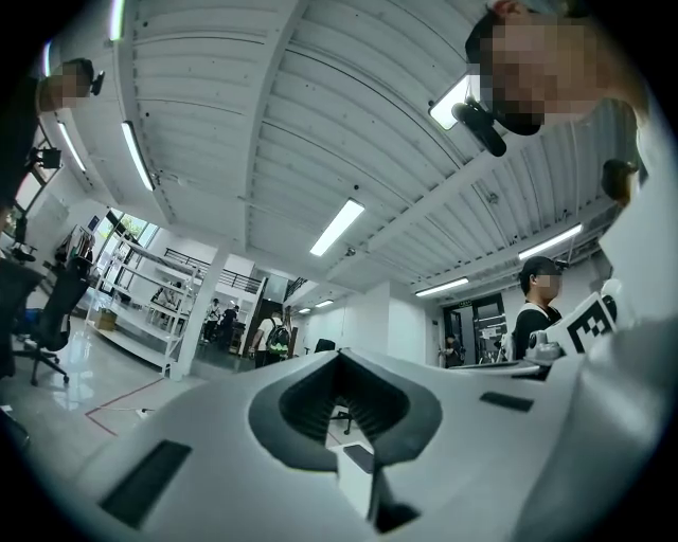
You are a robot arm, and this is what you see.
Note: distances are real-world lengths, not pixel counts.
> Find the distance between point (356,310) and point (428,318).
201 cm
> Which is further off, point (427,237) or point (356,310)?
Point (356,310)
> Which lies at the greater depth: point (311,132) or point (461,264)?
Point (461,264)
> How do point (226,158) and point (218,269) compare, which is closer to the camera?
Point (226,158)
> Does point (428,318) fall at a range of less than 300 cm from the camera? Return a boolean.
False
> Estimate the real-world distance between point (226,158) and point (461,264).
435 cm
